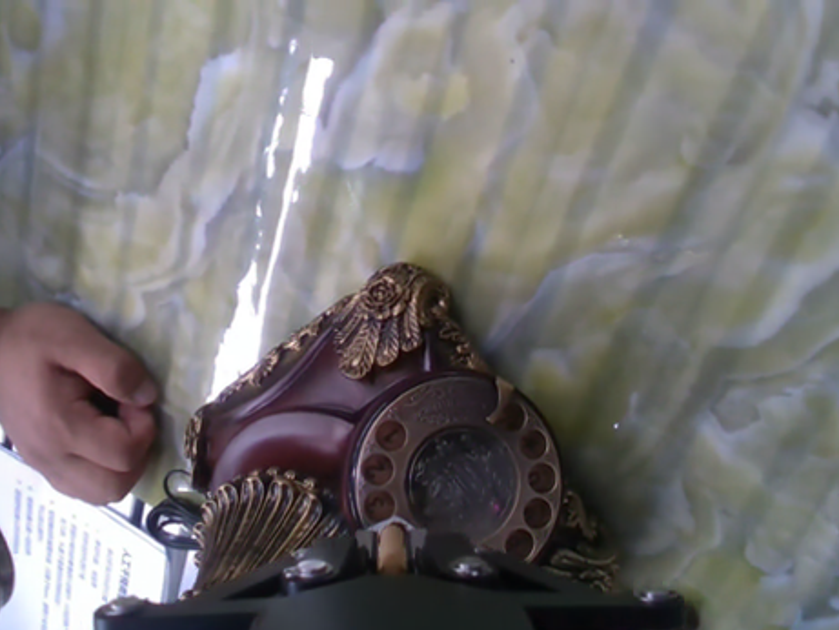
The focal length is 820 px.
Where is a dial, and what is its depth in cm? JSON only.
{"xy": [459, 477], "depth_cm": 31.3}
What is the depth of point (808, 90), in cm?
29.6
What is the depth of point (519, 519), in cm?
31.5
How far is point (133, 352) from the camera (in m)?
0.493
